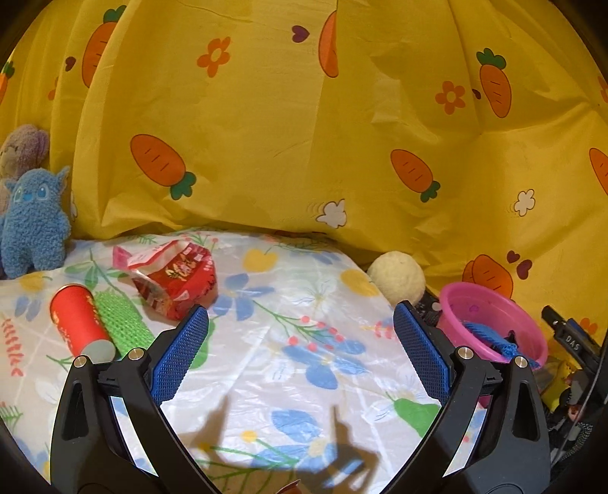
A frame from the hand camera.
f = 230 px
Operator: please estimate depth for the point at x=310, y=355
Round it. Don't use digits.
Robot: ten inches
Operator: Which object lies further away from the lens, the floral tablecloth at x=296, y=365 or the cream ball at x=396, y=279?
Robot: the cream ball
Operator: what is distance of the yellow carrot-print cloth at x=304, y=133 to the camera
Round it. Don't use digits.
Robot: thirteen inches
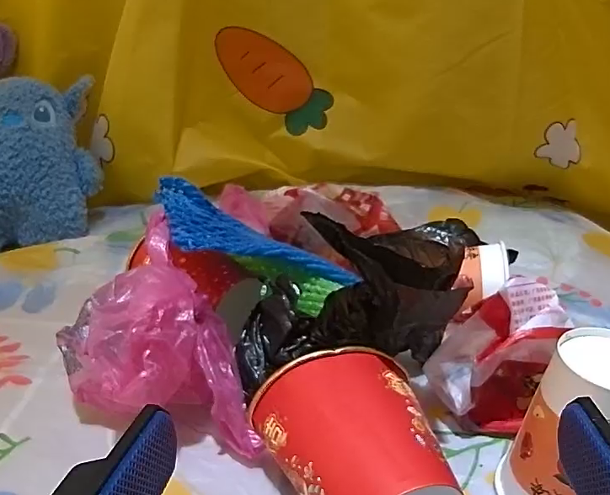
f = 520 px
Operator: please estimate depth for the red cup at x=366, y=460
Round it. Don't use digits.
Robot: seven inches
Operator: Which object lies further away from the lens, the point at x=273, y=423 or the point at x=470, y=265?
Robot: the point at x=470, y=265
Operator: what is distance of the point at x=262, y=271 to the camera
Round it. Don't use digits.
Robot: twelve inches
